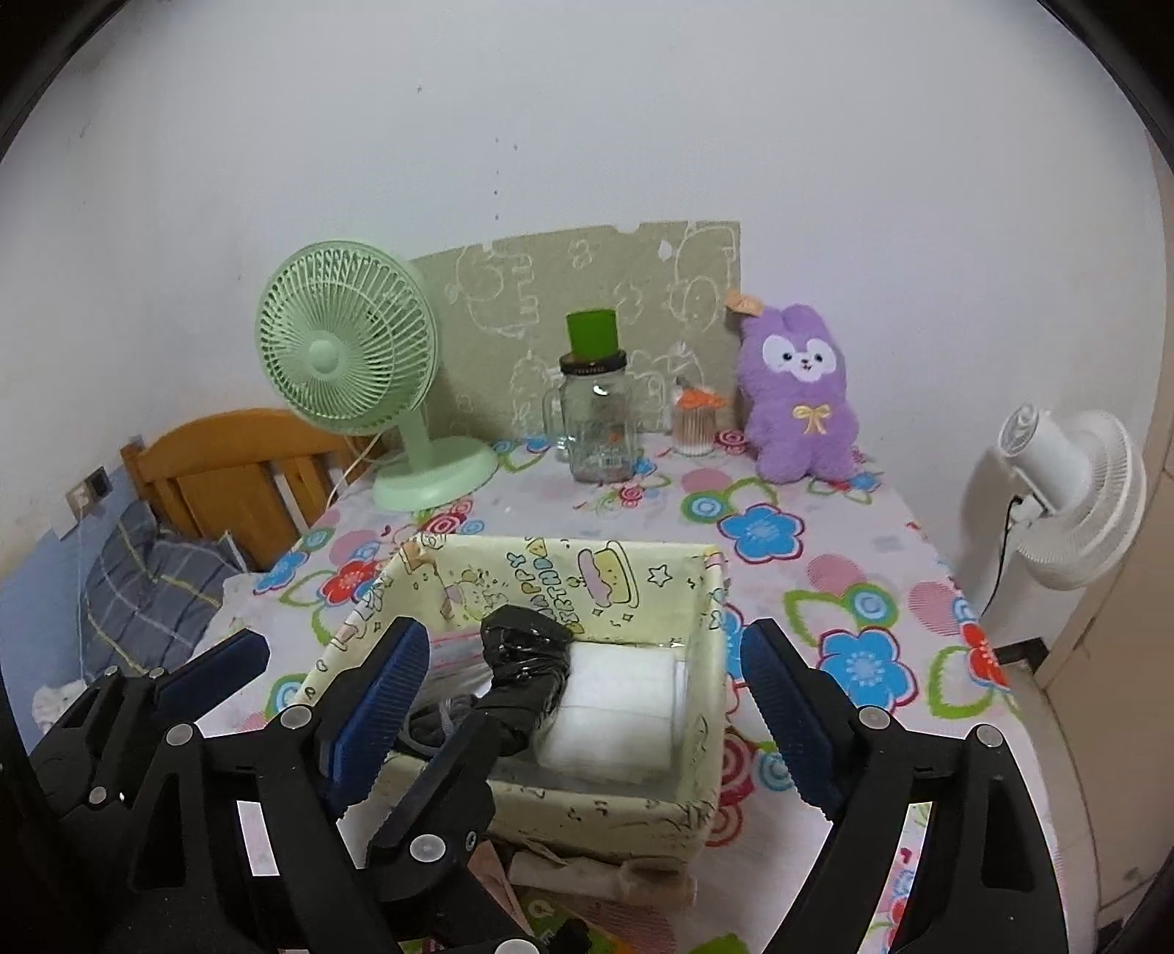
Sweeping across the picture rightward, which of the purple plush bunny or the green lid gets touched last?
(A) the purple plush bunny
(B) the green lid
A
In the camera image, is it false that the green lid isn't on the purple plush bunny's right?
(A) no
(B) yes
A
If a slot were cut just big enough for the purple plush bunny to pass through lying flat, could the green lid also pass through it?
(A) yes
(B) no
A
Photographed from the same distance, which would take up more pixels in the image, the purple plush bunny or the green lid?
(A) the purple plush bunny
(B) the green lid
A
